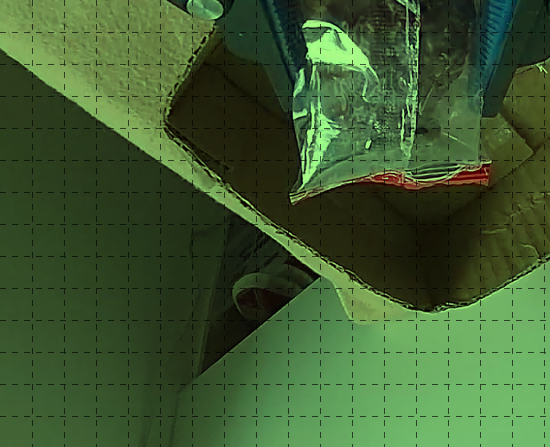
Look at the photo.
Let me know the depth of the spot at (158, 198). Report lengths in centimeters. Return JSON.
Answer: {"estimate_cm": 85}
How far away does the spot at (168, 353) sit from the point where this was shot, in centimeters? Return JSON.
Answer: {"estimate_cm": 69}
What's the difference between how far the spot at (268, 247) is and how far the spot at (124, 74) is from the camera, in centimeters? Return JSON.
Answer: {"estimate_cm": 51}
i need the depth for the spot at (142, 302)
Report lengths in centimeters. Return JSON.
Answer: {"estimate_cm": 71}
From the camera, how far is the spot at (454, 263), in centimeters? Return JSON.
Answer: {"estimate_cm": 24}
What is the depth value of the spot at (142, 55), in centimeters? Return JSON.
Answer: {"estimate_cm": 22}
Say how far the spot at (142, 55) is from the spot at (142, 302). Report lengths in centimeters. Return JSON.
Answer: {"estimate_cm": 54}
